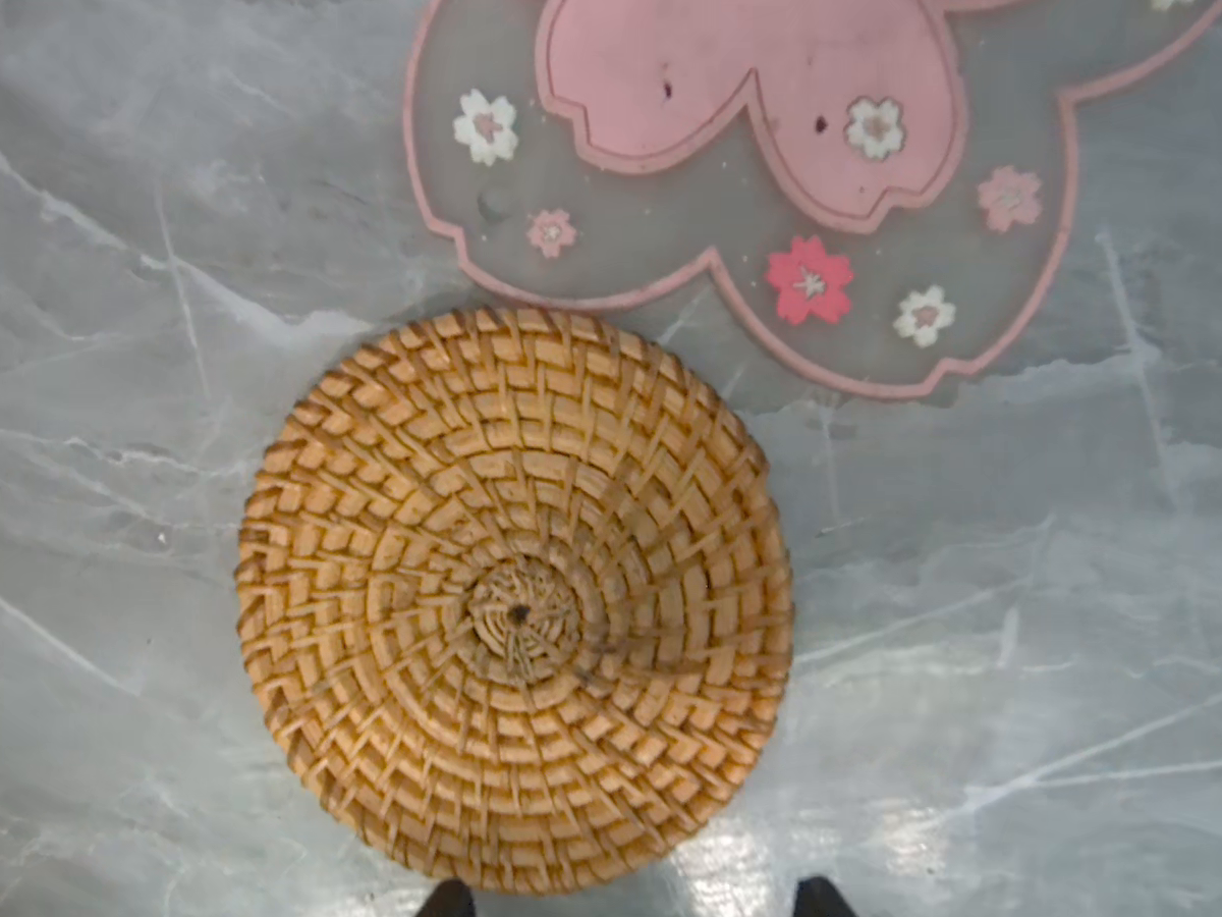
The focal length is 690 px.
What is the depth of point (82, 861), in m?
0.146
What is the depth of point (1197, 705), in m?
0.133
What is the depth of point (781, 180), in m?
0.124
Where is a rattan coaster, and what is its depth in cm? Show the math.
Position in the image: (516, 574)
Edges: (502, 312), (526, 891)
Apparent size = √((526 − 502)² + (891 − 312)²) = 579 px
True size ≈ 10.6 cm
Depth = focal length × true size ÷ apparent size = 690 × 10.6 ÷ 579 = 12.6 cm
